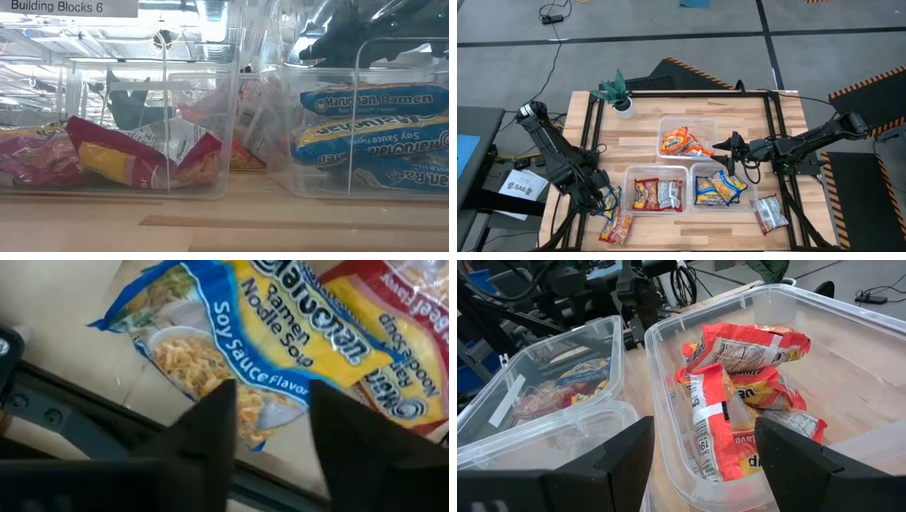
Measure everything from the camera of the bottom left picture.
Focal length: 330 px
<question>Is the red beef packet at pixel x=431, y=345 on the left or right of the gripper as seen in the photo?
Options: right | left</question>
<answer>right</answer>
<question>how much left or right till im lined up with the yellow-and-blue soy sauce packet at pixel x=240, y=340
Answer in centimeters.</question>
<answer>1.2 centimeters to the left</answer>
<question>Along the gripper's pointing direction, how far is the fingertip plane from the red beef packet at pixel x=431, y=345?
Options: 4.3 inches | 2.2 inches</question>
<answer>2.2 inches</answer>
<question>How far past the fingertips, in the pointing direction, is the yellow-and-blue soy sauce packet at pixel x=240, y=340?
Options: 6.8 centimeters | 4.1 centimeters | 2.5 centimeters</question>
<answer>4.1 centimeters</answer>
